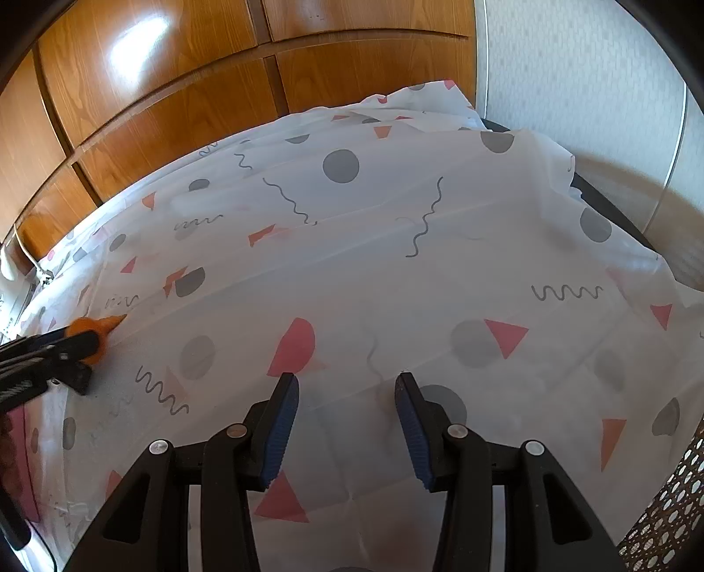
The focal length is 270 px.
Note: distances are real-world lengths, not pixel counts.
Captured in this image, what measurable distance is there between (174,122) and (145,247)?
0.775ft

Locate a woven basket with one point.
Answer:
[669, 506]

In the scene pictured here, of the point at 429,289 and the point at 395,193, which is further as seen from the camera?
the point at 395,193

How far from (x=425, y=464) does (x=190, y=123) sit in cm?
49.4

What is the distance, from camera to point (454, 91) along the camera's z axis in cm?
26.6

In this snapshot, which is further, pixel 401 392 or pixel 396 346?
pixel 396 346

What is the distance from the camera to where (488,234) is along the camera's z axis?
0.175 m

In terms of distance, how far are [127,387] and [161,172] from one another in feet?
1.201

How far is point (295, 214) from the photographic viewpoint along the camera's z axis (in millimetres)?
222

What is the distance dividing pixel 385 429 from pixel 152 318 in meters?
0.188

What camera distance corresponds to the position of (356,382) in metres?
0.129

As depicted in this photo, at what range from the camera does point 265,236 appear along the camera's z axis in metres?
0.207

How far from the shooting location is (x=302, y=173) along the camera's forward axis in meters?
0.214

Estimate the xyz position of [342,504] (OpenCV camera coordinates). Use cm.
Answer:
(-0.2, 8.5, 9.5)

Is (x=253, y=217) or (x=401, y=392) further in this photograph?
(x=253, y=217)

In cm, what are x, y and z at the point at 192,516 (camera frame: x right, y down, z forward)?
(-7.9, 10.7, 9.0)

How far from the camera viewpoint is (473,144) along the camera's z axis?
0.171 metres

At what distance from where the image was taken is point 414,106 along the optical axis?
30.5 cm
